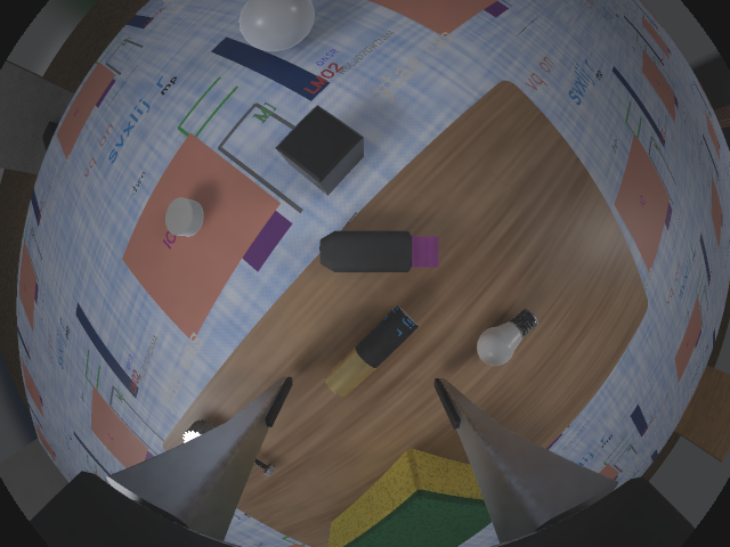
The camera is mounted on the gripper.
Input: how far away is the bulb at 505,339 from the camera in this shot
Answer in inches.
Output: 4.2 in
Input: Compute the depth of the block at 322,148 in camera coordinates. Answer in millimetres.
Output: 93 mm
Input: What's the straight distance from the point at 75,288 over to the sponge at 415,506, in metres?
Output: 0.294 m
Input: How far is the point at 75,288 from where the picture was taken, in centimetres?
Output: 12.3 cm
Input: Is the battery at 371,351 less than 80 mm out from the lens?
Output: no
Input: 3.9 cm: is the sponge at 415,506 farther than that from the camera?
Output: yes
